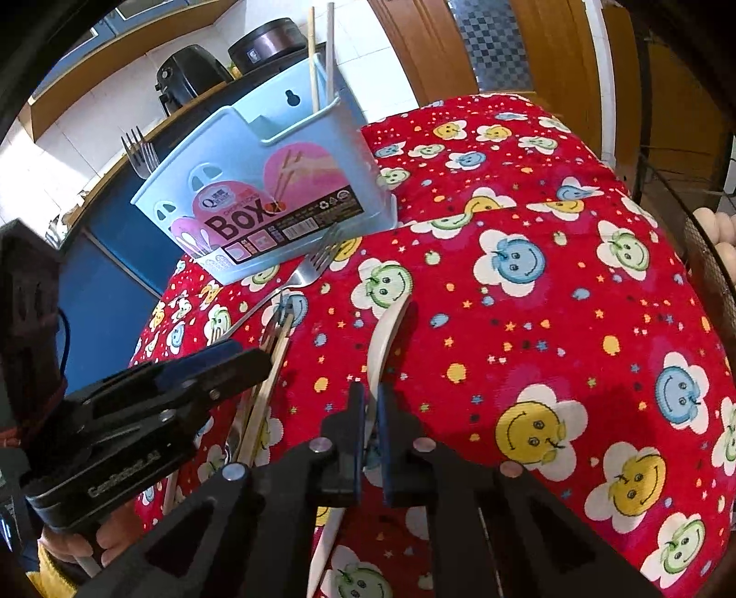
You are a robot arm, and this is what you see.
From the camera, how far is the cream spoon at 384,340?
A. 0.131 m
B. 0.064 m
A.
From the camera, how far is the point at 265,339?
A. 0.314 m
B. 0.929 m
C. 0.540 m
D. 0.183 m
D.
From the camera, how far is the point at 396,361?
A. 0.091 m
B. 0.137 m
B.
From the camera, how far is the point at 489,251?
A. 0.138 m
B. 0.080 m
A.
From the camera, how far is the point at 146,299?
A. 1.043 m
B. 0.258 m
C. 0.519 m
C.
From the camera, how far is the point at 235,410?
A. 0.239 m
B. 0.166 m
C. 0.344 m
B.
